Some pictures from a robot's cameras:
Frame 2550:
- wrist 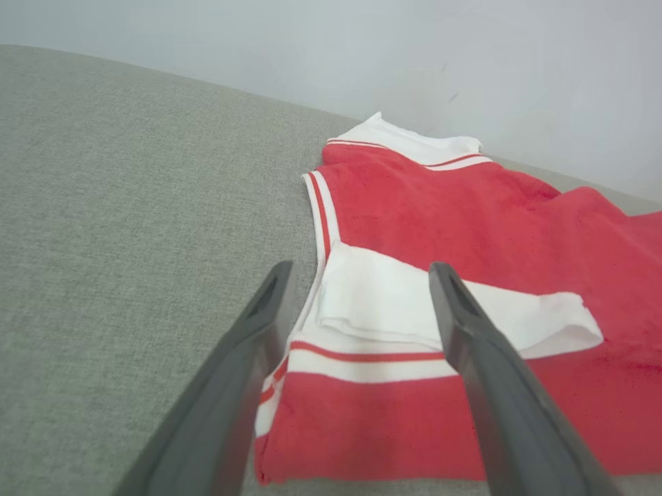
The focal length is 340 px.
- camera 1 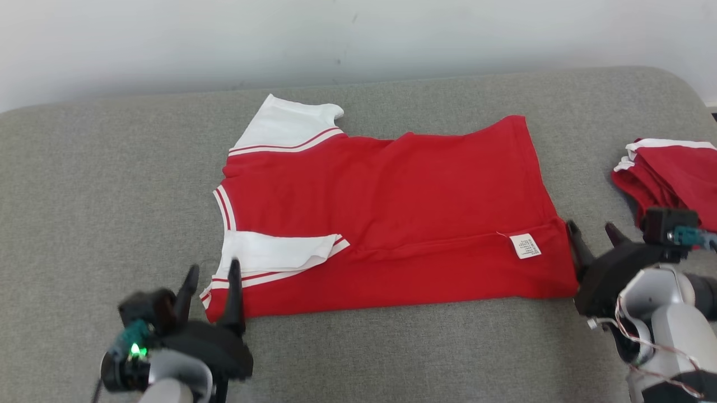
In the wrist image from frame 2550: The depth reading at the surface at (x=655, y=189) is 61 centimetres.
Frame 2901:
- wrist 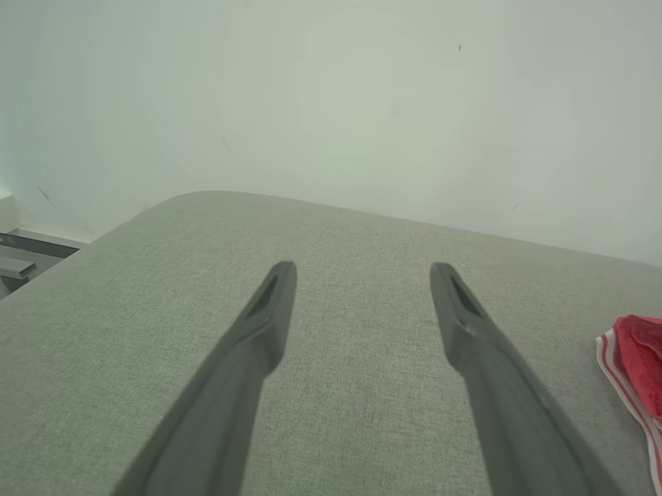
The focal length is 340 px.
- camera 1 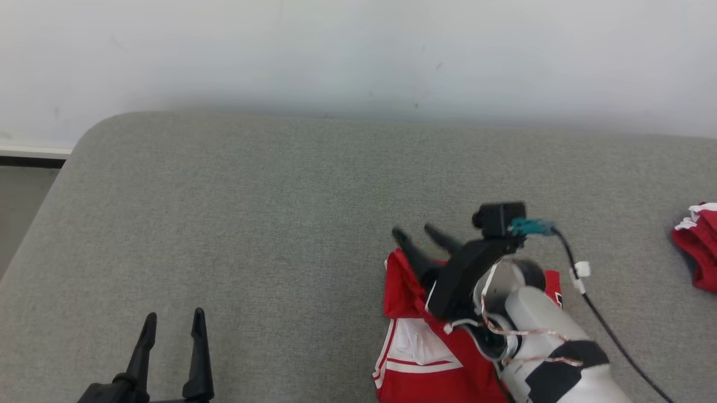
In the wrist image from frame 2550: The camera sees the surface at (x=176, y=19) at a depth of 45 centimetres.
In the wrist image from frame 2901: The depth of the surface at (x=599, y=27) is 49 centimetres.
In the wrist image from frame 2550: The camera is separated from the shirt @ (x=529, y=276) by 21 centimetres.
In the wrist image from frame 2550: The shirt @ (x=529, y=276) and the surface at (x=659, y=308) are 11 centimetres apart.
